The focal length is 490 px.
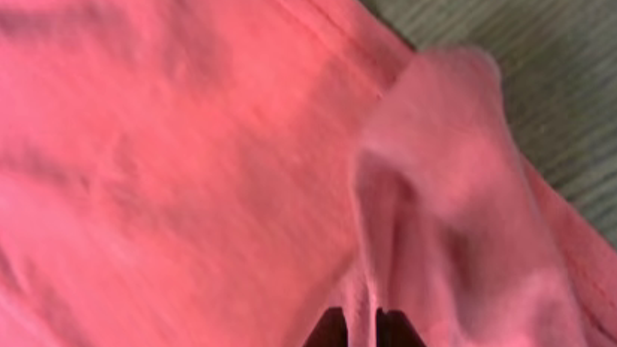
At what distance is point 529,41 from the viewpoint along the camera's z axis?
0.104 metres

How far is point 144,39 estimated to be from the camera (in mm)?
150

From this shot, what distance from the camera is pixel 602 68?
0.099 m

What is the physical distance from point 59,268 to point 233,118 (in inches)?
3.65

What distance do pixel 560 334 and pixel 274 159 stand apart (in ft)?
0.286

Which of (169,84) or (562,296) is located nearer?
(562,296)

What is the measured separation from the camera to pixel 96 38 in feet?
0.518

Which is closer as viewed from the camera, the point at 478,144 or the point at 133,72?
the point at 478,144

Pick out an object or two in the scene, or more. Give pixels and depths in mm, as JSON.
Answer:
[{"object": "red cloth", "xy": [123, 109], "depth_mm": 159}]

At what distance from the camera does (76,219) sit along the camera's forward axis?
0.176m

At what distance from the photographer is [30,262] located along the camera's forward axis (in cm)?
19.0

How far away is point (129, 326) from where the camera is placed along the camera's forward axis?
17.6 cm

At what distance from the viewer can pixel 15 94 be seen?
6.97 inches

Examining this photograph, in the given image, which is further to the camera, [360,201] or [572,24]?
[360,201]

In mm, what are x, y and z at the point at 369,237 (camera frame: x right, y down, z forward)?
(16, 17, 127)

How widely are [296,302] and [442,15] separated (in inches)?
3.53

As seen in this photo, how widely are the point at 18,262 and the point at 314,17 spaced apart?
5.74 inches

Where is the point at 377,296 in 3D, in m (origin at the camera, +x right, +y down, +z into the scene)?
(0.019, 0.033, 0.129)
